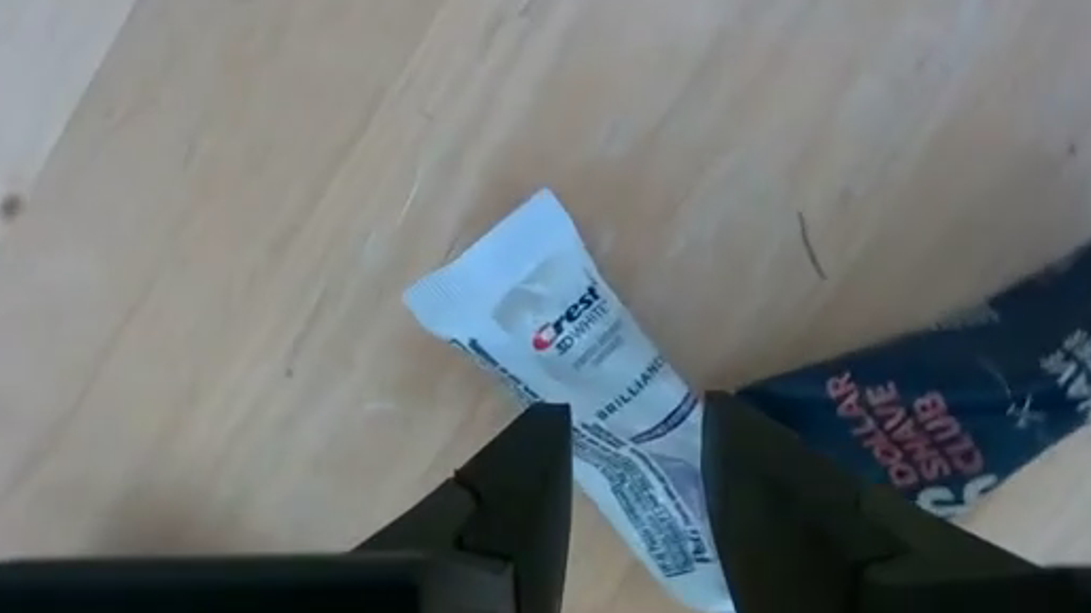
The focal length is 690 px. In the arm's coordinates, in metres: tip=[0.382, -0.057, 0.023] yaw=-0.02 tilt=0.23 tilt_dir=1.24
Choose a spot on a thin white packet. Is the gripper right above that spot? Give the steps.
Thin white packet: at (518, 302)
Going straight down, the gripper lands at: (621, 391)
Gap right in the picture: about -0.018 m
Gap up in the picture: about 0.016 m
Picture right, in the arm's axes = (cos(yaw), sin(yaw)) = (cos(-0.02), sin(-0.02)) = (1.000, -0.020)
Picture up, in the arm's axes = (-sin(yaw), cos(yaw)) = (0.020, 1.000)
Move = gap right * picture right + gap up * picture up = -0.018 * (1.000, -0.020) + 0.016 * (0.020, 1.000) = (-0.018, 0.016) m
Goal = tip + move = (0.382, -0.057) + (-0.018, 0.016) = (0.364, -0.041) m
Distance to move = sqrt((-0.018)^2 + 0.016^2) = 0.024 m
Lined up (within 0.02 m)? 0.024 >= 0.02, so no
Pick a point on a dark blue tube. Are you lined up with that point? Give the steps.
Dark blue tube: at (934, 408)
Going straight down, the gripper lands at: (621, 391)
Gap right in the picture: about 0.055 m
Gap up in the picture: about -0.003 m
Picture right, in the arm's axes = (cos(yaw), sin(yaw)) = (cos(-0.02), sin(-0.02)) = (1.000, -0.020)
Picture up, in the arm's axes = (-sin(yaw), cos(yaw)) = (0.020, 1.000)
Move = gap right * picture right + gap up * picture up = 0.055 * (1.000, -0.020) + (-0.003) * (0.020, 1.000) = (0.055, -0.004) m
Goal = tip + move = (0.382, -0.057) + (0.055, -0.004) = (0.437, -0.061) m
Distance to move = sqrt(0.055^2 + (-0.004)^2) = 0.055 m
Lined up (within 0.02 m)? 0.055 >= 0.02, so no
